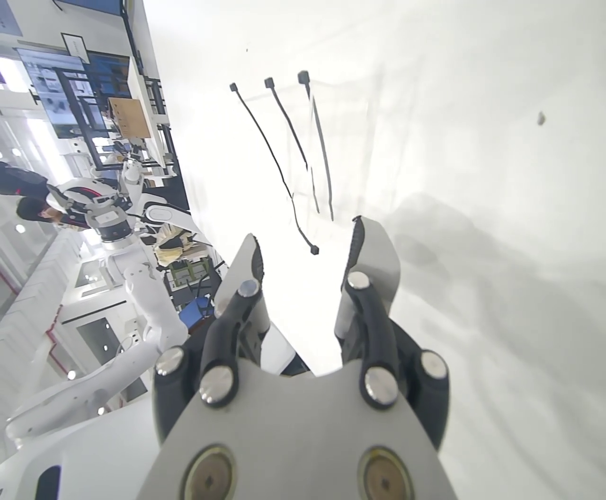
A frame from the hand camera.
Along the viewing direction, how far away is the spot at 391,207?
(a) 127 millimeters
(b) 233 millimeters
a
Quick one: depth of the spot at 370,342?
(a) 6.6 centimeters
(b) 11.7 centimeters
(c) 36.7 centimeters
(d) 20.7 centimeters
a
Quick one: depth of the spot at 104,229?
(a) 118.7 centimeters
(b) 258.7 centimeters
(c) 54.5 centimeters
c
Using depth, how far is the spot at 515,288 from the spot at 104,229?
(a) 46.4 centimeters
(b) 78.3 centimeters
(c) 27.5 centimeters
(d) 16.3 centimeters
b
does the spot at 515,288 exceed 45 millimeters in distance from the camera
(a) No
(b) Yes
b
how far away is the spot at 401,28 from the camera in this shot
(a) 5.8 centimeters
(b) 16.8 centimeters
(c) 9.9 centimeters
c
